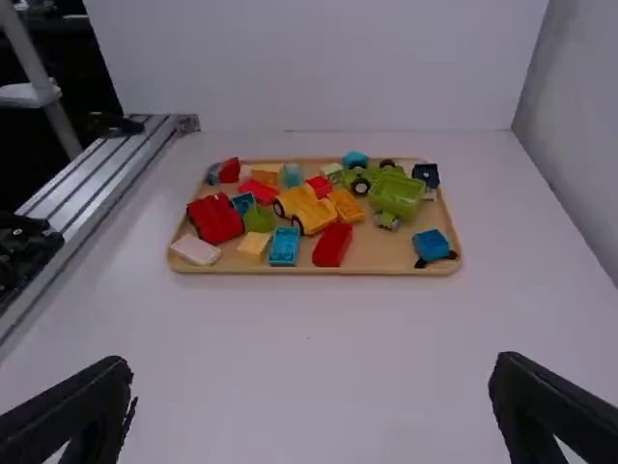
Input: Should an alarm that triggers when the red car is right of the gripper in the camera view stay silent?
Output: yes
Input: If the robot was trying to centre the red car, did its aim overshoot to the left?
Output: no
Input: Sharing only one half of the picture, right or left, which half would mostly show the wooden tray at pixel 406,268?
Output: right
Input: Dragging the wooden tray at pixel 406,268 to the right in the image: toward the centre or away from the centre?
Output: away from the centre
